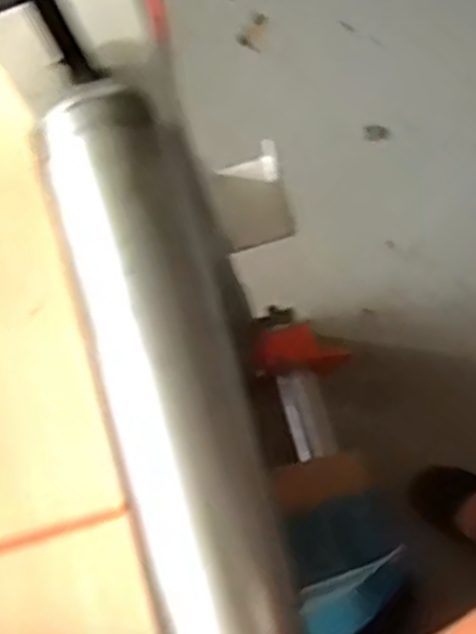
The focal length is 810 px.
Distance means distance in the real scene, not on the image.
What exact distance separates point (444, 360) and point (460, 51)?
54.5cm

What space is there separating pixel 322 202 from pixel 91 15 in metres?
0.98

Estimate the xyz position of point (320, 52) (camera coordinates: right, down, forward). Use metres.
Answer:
(0.144, -0.456, 1.427)

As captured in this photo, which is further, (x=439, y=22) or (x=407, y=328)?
(x=439, y=22)

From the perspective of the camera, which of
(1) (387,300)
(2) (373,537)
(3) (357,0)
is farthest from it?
(3) (357,0)

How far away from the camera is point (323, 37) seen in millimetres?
1438

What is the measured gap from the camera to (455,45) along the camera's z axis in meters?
1.44

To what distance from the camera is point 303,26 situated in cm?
144.6

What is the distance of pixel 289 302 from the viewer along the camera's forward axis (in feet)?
4.28

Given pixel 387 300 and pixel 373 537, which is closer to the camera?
pixel 373 537

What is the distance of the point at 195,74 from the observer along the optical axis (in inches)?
56.28

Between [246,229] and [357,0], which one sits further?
[357,0]

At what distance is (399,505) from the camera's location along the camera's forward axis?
1.17 meters

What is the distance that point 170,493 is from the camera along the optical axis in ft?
1.17

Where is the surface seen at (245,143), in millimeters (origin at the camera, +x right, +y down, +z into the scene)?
(13, -287, 1369)

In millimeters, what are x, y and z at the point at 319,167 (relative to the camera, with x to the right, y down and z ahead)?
(137, -248, 1362)

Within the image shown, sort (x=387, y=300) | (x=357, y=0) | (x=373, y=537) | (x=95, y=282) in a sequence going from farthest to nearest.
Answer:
(x=357, y=0) > (x=387, y=300) > (x=373, y=537) > (x=95, y=282)

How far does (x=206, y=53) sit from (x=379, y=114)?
31.7 centimetres

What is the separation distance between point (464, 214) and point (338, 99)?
29.0 centimetres

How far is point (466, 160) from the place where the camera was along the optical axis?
1.37 metres

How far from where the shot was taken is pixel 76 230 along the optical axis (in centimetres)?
40.4

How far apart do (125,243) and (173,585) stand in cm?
15.5

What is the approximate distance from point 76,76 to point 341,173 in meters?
0.98
